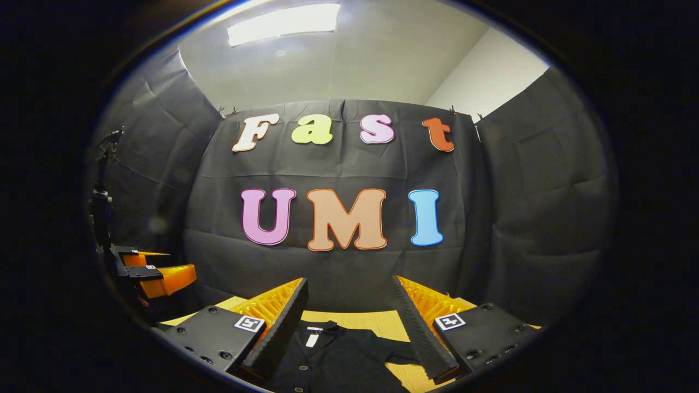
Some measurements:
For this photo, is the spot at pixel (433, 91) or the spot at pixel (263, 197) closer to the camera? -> the spot at pixel (263, 197)
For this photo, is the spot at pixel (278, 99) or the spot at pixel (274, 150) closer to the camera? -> the spot at pixel (274, 150)
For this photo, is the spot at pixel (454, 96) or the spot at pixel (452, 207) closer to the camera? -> the spot at pixel (452, 207)
